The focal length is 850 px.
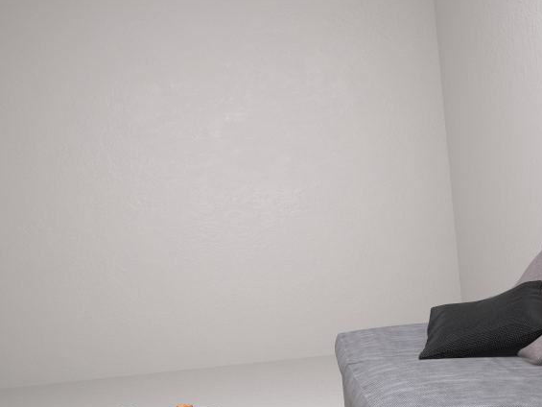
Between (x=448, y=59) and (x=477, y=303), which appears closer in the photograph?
(x=477, y=303)

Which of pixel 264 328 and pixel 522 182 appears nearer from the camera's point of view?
pixel 522 182

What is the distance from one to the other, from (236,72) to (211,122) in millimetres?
430

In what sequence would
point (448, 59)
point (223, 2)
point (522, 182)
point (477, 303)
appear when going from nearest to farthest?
point (477, 303) < point (522, 182) < point (448, 59) < point (223, 2)

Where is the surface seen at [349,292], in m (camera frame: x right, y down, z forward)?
(0.61, 0.69, 6.52)

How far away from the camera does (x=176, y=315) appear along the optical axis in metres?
6.54

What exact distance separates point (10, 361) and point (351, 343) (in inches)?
163

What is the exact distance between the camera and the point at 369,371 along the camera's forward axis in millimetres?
2626

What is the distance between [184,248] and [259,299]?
692 millimetres

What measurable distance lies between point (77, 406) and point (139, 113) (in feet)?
7.63

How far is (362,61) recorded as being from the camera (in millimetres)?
6609

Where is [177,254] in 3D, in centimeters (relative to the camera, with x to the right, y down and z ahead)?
(-70, 39, 656)

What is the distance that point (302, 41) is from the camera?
6.62 m

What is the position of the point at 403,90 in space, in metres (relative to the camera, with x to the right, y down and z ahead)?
(1.03, -0.88, 6.59)

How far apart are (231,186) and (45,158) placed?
55.3 inches

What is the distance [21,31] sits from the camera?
6.67m

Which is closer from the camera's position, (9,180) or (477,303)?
(477,303)

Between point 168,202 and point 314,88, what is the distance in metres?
1.42

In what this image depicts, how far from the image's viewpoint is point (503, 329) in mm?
2519

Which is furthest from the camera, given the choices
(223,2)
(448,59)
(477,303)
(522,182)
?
(223,2)

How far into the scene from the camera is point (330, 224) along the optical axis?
6548mm

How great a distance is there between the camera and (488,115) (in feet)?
17.0

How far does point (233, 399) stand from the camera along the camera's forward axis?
4.97 m
